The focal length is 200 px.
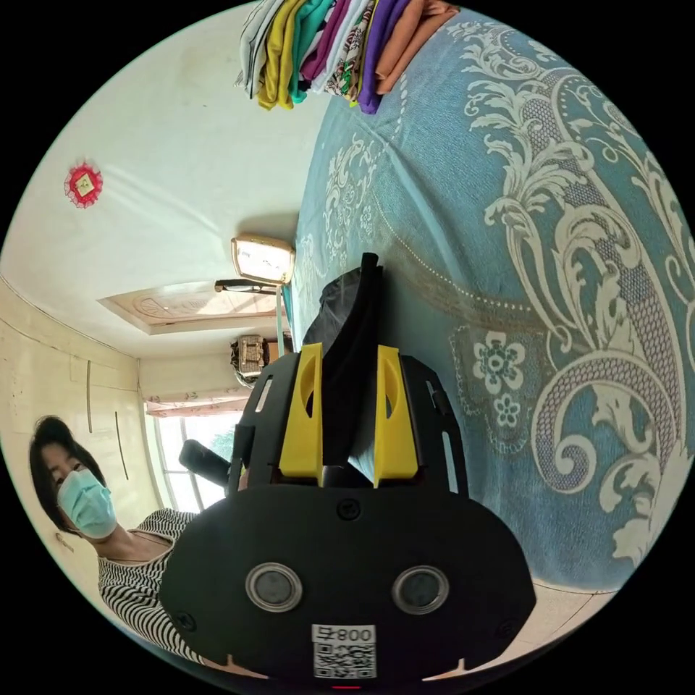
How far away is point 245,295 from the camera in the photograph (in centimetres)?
205.8

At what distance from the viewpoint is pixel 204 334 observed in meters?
2.645

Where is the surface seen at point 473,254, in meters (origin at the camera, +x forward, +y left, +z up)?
(0.140, -0.103, 0.082)

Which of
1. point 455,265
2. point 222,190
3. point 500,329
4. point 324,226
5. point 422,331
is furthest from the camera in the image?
point 222,190

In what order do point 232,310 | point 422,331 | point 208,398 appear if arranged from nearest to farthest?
point 422,331, point 232,310, point 208,398

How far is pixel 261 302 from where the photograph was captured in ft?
7.638

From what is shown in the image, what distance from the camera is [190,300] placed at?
1.855 meters

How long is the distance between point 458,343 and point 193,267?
1.877 meters

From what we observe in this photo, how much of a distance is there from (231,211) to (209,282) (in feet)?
3.264

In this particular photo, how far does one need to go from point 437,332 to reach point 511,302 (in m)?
0.083

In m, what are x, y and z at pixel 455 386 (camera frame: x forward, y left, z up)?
(0.169, -0.096, -0.032)

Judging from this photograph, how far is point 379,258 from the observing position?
290mm

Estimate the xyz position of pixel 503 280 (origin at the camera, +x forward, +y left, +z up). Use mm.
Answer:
(119, -114, 53)

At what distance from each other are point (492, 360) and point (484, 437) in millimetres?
63

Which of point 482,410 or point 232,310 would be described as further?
point 232,310

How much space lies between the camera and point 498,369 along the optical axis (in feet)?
0.420

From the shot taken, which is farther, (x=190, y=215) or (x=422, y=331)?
(x=190, y=215)

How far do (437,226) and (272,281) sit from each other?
1.593m

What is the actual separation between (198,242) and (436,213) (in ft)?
5.042

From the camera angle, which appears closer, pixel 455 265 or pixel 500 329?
pixel 500 329

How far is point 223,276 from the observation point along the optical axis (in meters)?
1.515

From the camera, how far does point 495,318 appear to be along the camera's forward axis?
12.9cm

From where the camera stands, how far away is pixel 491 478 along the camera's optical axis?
0.390 feet
